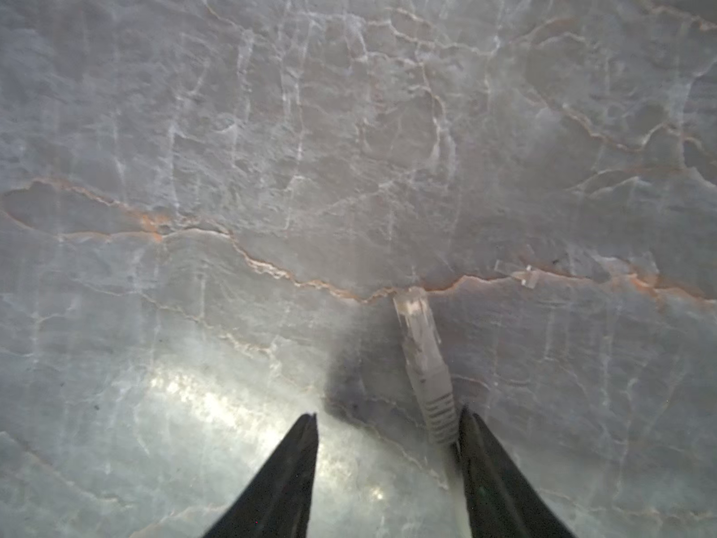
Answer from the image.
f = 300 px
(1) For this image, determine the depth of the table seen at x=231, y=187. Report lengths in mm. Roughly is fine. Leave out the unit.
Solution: 105
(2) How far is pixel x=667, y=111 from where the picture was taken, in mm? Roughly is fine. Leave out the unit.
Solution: 79
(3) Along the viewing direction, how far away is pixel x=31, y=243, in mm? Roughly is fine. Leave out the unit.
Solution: 120
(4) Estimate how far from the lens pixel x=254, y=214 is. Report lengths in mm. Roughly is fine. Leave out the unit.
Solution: 104
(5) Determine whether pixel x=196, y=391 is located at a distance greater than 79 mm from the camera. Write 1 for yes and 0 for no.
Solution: 1
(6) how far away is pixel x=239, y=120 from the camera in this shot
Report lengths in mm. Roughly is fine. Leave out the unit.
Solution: 102
